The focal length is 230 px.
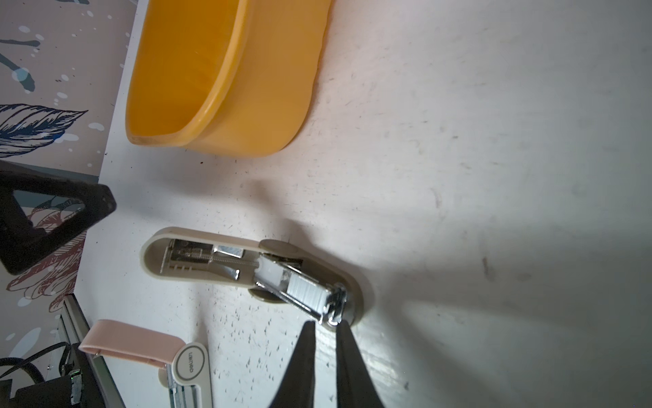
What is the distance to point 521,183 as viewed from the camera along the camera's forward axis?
3.36 inches

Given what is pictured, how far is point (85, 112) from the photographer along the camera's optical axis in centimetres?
54.7

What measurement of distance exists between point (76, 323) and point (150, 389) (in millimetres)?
367

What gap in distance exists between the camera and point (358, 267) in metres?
0.119

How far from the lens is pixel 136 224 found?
0.327m

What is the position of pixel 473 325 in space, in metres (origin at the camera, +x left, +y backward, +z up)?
(-0.058, -0.089, -0.046)

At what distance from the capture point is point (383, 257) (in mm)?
112

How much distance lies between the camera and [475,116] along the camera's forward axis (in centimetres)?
9.7

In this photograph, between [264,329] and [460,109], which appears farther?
[264,329]

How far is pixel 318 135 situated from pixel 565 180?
0.376ft

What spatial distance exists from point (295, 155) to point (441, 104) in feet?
0.293

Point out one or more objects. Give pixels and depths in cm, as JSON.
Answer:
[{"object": "grey staple strip", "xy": [306, 291], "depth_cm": 11.6}, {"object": "small beige stapler", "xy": [247, 269], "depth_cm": 13.1}]

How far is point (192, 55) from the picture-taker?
0.215 metres

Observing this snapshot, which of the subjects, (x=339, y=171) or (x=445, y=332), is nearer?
(x=445, y=332)

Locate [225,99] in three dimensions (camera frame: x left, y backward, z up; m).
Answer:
(0.045, -0.104, 0.043)

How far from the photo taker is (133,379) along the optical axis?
261mm

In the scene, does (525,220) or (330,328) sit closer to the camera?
(525,220)

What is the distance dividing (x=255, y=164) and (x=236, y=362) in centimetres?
13.7
